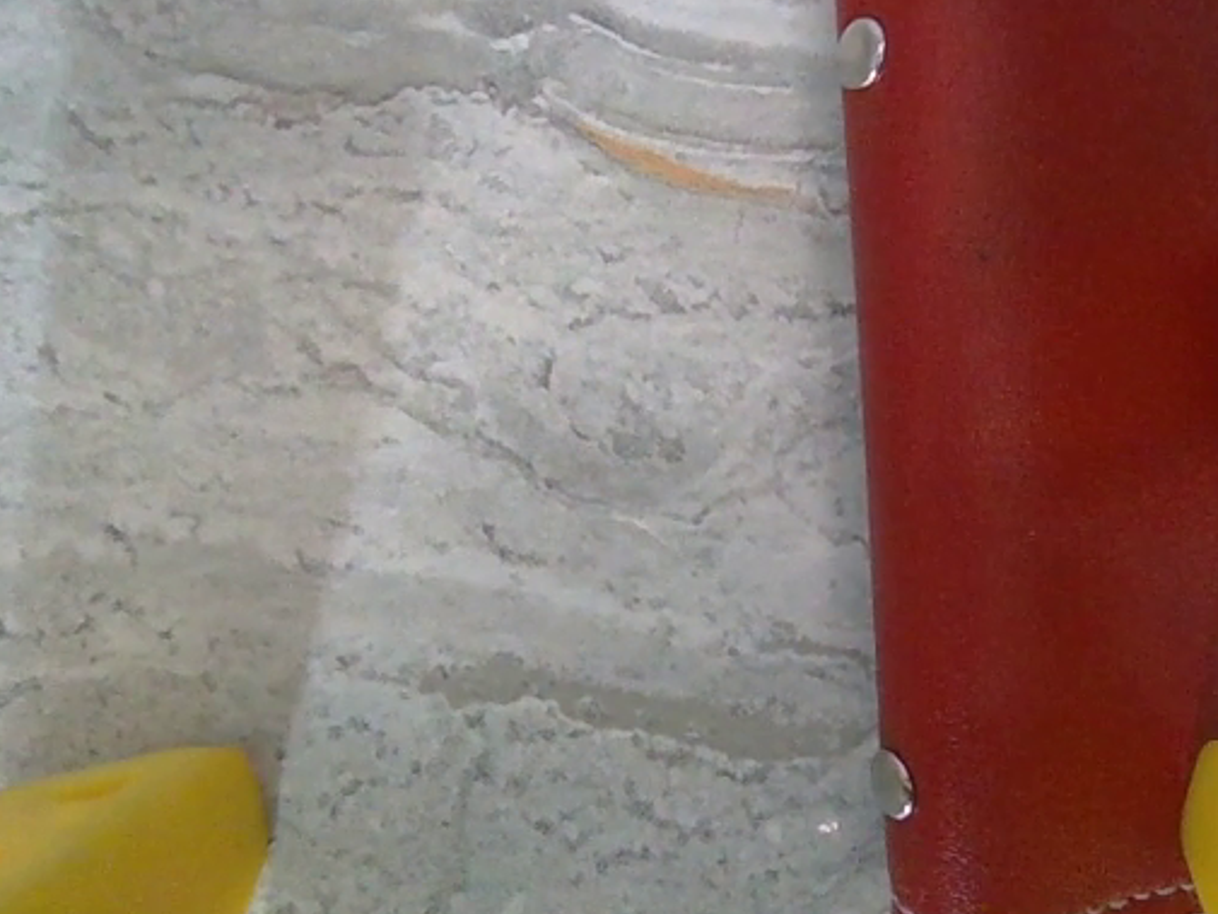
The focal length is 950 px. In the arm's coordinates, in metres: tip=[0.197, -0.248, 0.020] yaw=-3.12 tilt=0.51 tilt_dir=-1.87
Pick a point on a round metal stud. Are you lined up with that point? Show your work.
Round metal stud: pixel (862, 47)
Going straight down, the gripper lands at: (704, 772)
Gap right in the picture ≈ 0.013 m
Gap up in the picture ≈ 0.072 m
Picture right, in the arm's axes = (cos(yaw), sin(yaw)) = (cos(-3.12), sin(-3.12)) = (-1.000, -0.022)
Picture up, in the arm's axes = (-sin(yaw), cos(yaw)) = (0.022, -1.000)
Move = gap right × picture right + gap up × picture up = 0.013 × (-1.000, -0.022) + 0.072 × (0.022, -1.000) = (-0.011, -0.072) m
Target = tip + move = (0.197, -0.248) + (-0.011, -0.072) = (0.186, -0.320) m
Distance to move = √((-0.011)² + (-0.072)²) = 0.073 m
Lined up (within 0.02 m)? 0.073 ≥ 0.02, so no
